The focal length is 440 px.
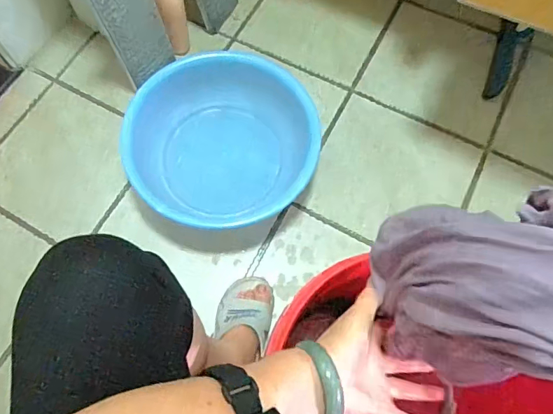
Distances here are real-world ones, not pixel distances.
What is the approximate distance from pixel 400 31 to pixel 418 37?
4.5cm

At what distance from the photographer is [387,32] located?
102.9cm

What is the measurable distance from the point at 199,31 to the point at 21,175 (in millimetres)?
502

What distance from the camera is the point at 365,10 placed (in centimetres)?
105.3

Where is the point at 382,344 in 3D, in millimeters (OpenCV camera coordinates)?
(102, 134, 459)

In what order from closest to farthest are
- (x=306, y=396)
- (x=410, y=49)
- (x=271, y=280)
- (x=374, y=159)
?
(x=306, y=396) < (x=271, y=280) < (x=374, y=159) < (x=410, y=49)

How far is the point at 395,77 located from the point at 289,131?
0.28 metres

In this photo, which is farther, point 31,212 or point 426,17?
point 426,17

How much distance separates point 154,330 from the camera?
42.5 cm

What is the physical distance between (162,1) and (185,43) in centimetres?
12.2

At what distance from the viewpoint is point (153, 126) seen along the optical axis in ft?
2.69

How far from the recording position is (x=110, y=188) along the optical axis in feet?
2.95

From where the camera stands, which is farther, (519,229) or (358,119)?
(358,119)

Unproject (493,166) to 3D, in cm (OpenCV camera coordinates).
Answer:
(44.3, -8.6, 95.9)

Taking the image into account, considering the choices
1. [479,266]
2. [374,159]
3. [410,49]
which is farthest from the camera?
[410,49]

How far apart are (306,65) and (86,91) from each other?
0.51 m

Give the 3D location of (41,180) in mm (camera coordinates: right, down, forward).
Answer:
(-488, -55, 868)

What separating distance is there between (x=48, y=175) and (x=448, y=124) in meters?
0.85

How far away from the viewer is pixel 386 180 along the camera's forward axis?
906 mm

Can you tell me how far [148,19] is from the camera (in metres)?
0.84

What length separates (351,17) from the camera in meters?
1.05

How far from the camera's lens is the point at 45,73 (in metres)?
0.99
